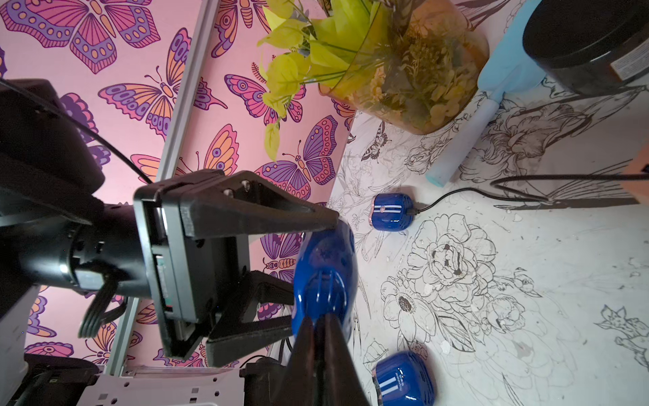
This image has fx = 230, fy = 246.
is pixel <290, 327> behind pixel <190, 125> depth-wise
No
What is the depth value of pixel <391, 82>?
Somewhere near 27.4 cm.
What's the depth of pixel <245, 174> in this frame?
The depth is 15.9 cm.
